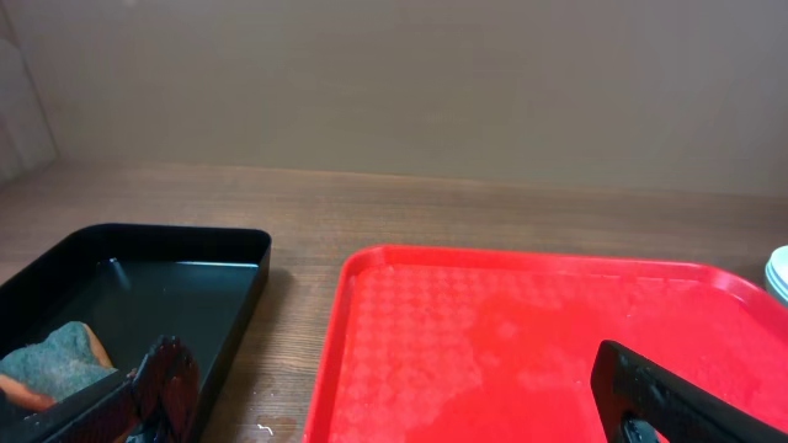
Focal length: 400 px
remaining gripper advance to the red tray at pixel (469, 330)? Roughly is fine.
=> approximately 19 cm
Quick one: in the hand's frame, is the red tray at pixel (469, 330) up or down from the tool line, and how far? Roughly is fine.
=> down: 16 cm
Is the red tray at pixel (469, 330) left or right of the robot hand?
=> right
